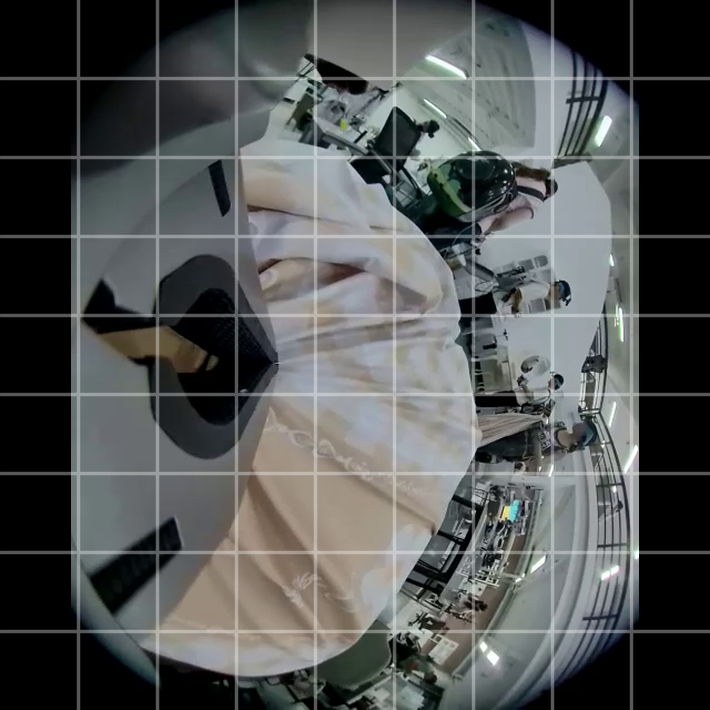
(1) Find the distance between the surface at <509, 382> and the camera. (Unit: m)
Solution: 2.53 meters.
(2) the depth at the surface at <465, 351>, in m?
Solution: 2.75 meters.
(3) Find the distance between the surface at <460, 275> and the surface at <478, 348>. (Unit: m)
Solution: 1.40 meters.
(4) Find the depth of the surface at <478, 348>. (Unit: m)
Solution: 2.77 meters.
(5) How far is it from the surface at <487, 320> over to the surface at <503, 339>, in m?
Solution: 0.48 meters.
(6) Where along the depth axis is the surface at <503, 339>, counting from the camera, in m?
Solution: 2.56 meters.
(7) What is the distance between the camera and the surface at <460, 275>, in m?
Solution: 2.61 meters.
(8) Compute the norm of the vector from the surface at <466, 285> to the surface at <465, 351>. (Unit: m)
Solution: 1.17 meters.
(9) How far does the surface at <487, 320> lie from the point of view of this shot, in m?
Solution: 2.60 meters.
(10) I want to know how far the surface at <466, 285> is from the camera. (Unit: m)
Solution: 2.46 meters.
